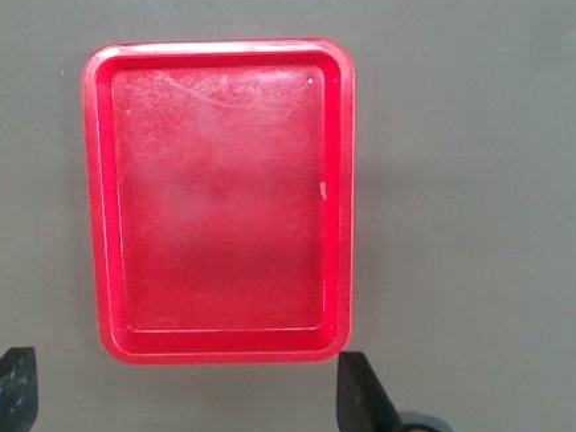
1. Compute the x-y correction (gripper frame, no approach) needed to point the gripper at the red tray at pixel (220, 143). A rough figure will do. Say it as you would aloud.
Nine millimetres right, forty-nine millimetres up
2. How far forward along the gripper's pointing direction does the red tray at pixel (220, 143) sit relative to the gripper's fingertips? A rough figure will do. Say it as you would aloud.
Three hundred eighty-three millimetres
